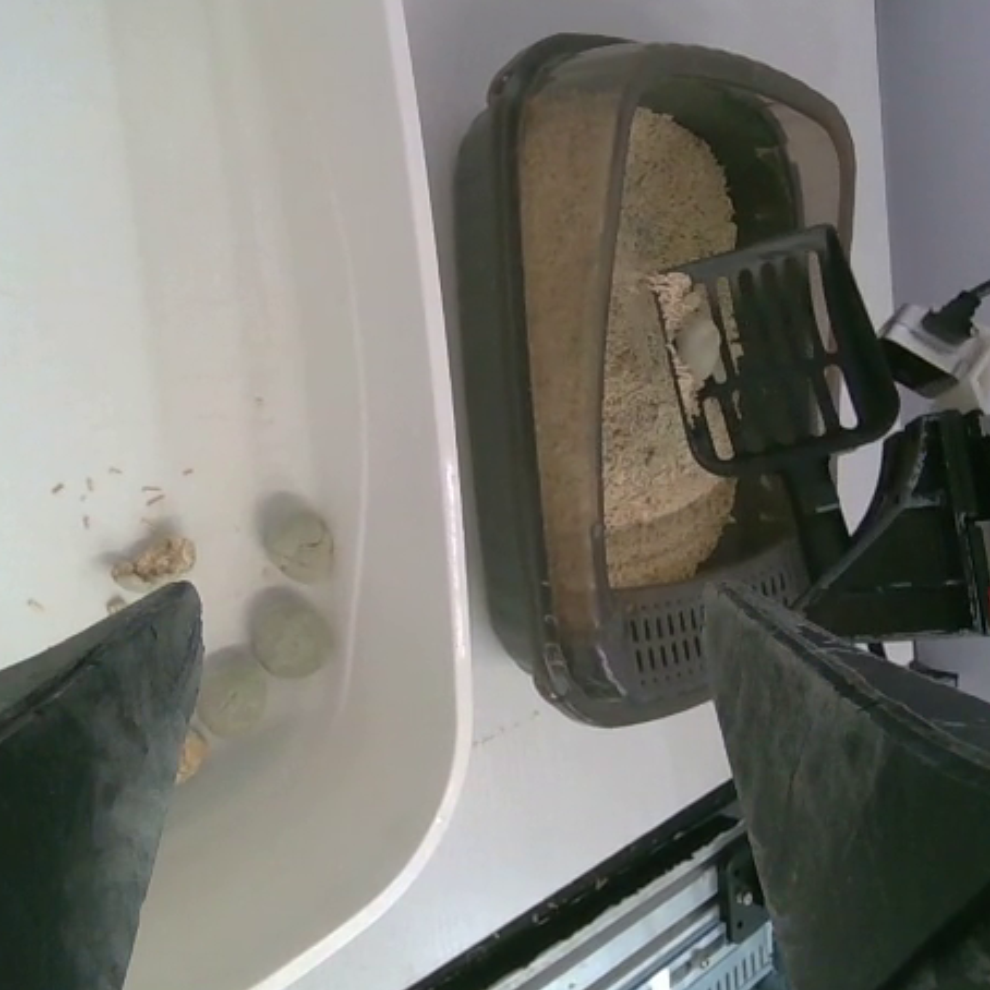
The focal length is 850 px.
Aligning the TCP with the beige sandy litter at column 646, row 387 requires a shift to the right.
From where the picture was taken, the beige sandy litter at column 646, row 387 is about 0.504 m away.
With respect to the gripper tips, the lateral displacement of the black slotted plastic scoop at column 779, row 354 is 0.158 m right.
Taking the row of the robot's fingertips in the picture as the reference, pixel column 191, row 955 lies below it.
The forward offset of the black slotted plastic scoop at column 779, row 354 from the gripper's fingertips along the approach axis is 0.235 m.
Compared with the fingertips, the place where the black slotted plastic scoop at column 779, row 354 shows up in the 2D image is higher.
